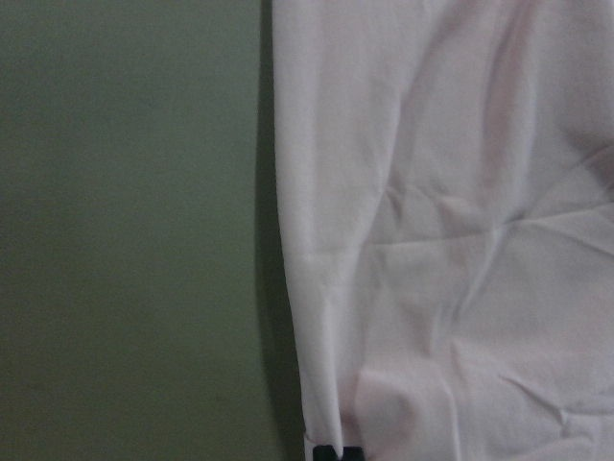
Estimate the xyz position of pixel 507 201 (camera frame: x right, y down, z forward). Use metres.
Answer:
(0.082, -0.013, 0.183)

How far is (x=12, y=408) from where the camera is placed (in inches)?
5.95

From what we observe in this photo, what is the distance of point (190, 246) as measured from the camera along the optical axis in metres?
0.165

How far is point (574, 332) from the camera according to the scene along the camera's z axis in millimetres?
182

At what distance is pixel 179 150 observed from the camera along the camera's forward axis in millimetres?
168

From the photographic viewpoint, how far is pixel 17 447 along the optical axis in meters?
0.150

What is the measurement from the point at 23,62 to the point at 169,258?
9.0 cm

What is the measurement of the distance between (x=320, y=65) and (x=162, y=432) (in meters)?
0.149

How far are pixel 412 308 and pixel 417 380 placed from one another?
0.087ft

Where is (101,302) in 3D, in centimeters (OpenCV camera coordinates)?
(-7.3, 2.5, 15.9)

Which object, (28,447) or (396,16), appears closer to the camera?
(28,447)

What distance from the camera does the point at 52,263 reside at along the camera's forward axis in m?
0.158

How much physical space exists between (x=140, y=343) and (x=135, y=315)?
1.0 cm

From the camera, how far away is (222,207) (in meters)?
0.169

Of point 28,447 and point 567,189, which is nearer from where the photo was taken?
point 28,447

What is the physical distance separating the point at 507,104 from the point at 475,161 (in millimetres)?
29

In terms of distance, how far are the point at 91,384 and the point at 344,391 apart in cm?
8.9

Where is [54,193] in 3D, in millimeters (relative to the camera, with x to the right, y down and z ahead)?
(-91, -14, 160)

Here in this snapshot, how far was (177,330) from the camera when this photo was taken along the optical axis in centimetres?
16.2

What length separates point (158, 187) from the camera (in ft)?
0.544

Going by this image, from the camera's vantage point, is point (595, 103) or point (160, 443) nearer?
point (160, 443)
